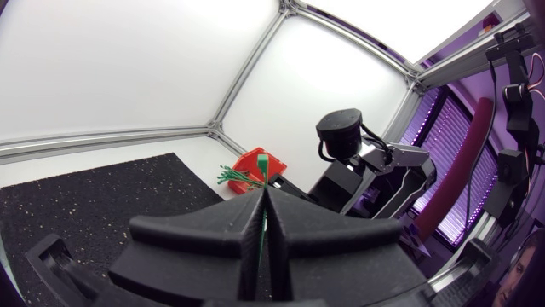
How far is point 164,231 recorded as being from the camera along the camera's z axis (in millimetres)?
36

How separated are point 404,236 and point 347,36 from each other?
1609mm

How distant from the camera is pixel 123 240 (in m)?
0.24

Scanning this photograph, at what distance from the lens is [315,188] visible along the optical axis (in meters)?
0.24

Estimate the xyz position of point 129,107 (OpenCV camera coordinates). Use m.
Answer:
(-0.413, -0.095, 0.479)

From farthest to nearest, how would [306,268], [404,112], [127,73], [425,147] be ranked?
[425,147] > [404,112] > [127,73] > [306,268]

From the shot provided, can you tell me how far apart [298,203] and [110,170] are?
48.5 cm

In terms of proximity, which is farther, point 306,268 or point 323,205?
point 323,205

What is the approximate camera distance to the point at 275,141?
0.90 metres

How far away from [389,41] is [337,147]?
0.66 metres

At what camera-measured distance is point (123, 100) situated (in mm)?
443

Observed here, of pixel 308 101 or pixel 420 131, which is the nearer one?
pixel 308 101

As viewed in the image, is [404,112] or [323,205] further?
[404,112]

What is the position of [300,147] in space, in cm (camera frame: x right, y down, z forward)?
(16.1, 3.6, 86.1)

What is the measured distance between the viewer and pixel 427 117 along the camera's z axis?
1.93 meters

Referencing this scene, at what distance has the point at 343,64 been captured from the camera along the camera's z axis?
0.76 m

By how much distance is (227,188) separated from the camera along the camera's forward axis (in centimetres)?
63.0

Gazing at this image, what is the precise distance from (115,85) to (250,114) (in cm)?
62.8

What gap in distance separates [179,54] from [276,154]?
0.60 m

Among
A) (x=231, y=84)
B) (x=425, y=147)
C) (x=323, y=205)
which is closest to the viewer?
(x=323, y=205)

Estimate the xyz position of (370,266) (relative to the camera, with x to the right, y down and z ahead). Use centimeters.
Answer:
(2.3, 2.7, 3.0)

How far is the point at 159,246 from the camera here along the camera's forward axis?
0.120 ft

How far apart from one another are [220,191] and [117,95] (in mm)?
431
